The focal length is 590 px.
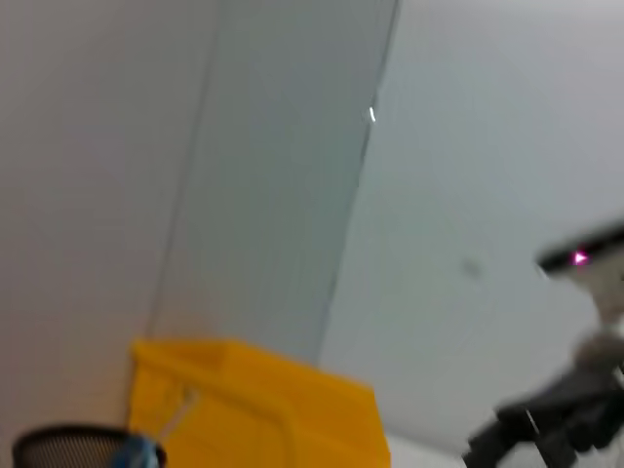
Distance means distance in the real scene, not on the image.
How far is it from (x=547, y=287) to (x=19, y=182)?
0.65 m

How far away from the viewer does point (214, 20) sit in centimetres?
56.2

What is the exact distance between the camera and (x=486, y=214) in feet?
2.73

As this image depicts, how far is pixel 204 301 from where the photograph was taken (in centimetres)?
62.4

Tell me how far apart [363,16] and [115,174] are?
47.9 cm

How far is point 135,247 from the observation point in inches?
20.60

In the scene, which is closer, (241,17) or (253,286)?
(241,17)

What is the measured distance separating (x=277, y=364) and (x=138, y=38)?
0.33 metres

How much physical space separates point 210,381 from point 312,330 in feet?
1.29

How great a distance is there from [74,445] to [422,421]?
1.911 ft

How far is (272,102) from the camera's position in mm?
668

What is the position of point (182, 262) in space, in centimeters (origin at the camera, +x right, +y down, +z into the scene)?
(-12.1, 2.5, 58.3)

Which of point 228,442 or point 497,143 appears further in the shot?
point 497,143

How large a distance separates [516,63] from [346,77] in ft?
0.79

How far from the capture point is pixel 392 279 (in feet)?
2.87

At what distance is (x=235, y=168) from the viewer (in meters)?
0.63

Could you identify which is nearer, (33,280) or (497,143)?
(33,280)

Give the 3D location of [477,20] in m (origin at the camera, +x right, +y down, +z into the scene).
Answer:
(0.247, -0.312, 0.864)

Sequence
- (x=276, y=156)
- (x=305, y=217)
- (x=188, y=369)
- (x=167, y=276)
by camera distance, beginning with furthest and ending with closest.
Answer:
(x=305, y=217)
(x=276, y=156)
(x=167, y=276)
(x=188, y=369)

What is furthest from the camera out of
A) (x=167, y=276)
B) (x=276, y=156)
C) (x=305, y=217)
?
(x=305, y=217)

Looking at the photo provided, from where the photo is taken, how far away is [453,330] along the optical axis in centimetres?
83.4

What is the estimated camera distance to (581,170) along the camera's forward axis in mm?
787

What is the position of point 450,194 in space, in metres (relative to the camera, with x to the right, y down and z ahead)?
(0.208, -0.061, 0.853)
